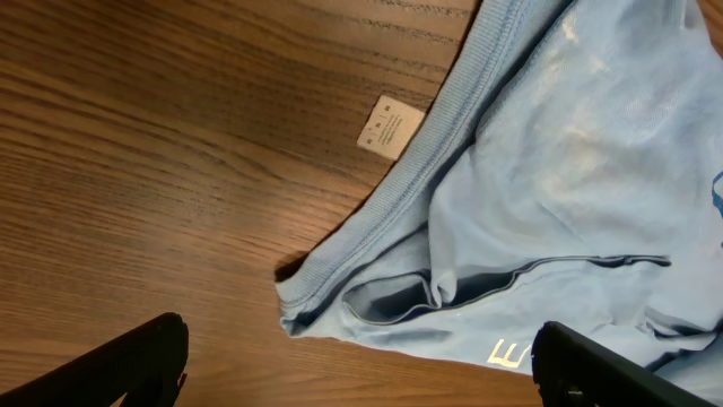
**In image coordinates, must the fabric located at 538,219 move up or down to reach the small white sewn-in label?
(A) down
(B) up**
B

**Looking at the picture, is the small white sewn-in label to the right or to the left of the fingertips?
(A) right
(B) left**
A

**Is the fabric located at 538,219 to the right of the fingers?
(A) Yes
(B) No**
A

